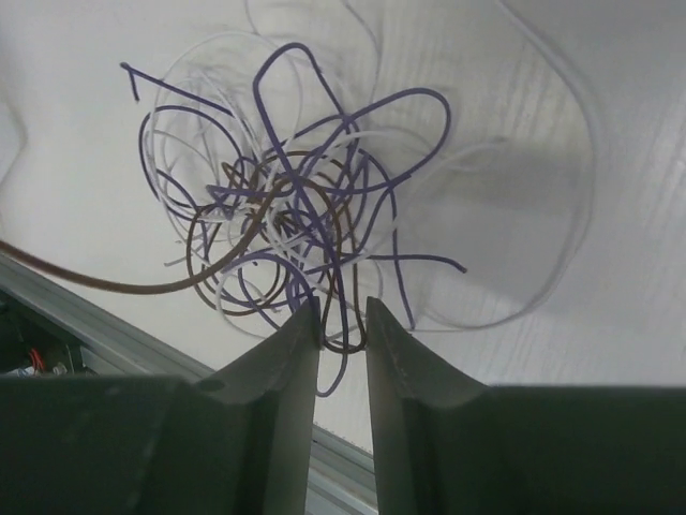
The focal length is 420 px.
closest to lens, the spot at pixel <390, 132> or the spot at pixel <215, 155> = the spot at pixel <390, 132>
the spot at pixel <321, 86> camera distance = 18.0 centimetres
distance from camera to the spot at pixel <511, 371> = 17.6 centimetres
